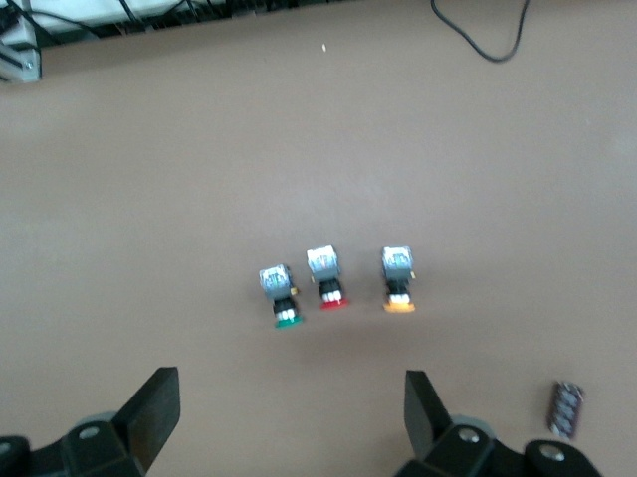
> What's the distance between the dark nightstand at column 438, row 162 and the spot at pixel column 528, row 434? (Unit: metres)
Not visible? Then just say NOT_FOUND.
NOT_FOUND
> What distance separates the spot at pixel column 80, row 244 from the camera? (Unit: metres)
0.536 m
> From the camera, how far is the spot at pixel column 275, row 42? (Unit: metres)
0.511 m
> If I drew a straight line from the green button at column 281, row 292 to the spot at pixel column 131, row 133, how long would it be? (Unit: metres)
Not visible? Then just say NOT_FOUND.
0.302 m
